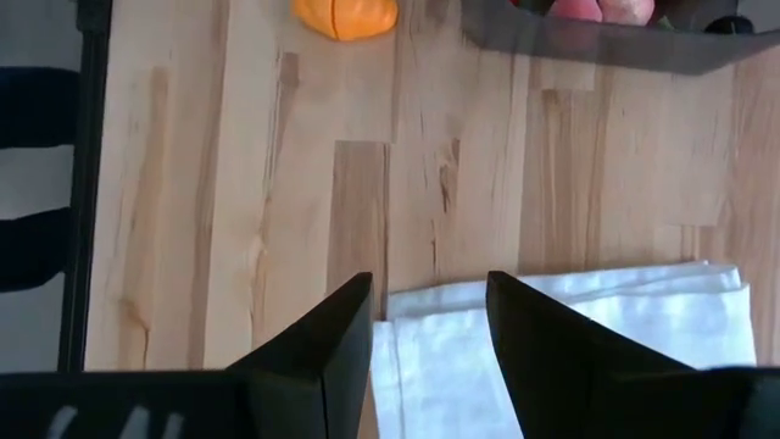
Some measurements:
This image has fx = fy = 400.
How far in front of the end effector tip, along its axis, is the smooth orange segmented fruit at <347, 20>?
19.3 cm

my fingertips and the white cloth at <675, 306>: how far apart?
21.5 cm

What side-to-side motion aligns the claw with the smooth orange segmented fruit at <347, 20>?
4.4 cm to the left

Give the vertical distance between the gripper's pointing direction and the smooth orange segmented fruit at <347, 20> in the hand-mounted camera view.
8.8 cm up

